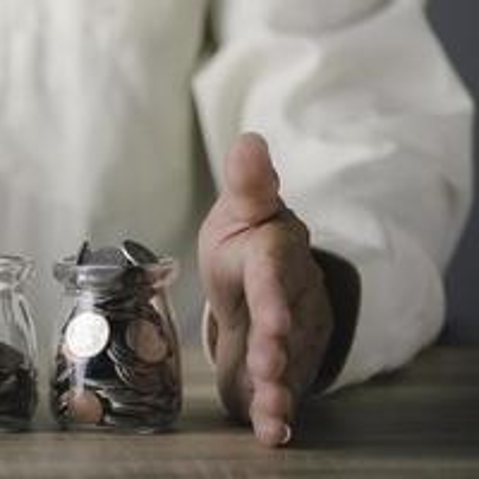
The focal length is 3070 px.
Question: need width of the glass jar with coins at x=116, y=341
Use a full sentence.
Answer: The width across the glass jar with coins at x=116, y=341 works out to 5.8 centimeters.

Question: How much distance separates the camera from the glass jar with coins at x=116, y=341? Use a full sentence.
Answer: The glass jar with coins at x=116, y=341 is at a depth of 150.7 centimeters.

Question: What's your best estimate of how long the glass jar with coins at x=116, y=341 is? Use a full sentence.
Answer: End to end, the glass jar with coins at x=116, y=341 spans about 9.0 centimeters.

